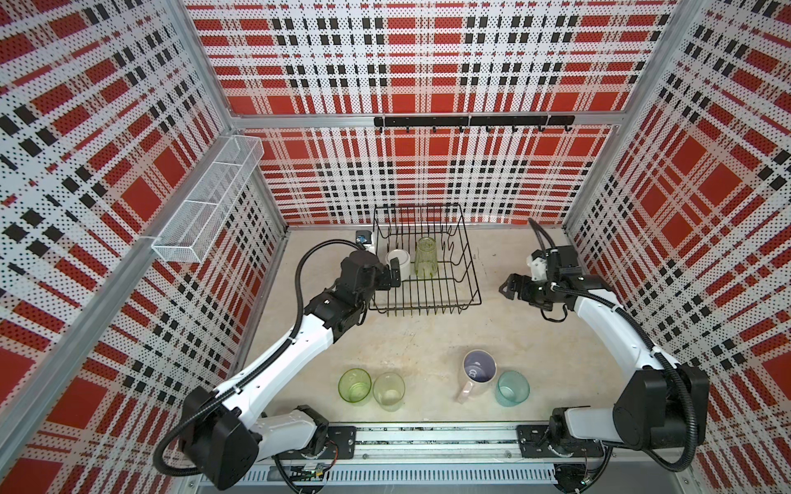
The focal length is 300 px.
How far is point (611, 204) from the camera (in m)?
1.01
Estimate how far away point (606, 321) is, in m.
0.52
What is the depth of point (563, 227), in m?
1.26
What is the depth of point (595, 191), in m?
1.09
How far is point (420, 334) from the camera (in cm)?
94.2
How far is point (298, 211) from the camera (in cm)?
122.3
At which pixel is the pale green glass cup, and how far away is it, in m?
(389, 383), 0.739 m
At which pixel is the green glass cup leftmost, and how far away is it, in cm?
(355, 385), 83.1 cm
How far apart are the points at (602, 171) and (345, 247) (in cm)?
91.7
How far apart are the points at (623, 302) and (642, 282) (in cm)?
10.5
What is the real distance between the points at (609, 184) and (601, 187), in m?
0.05
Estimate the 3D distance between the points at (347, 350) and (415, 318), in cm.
23.2
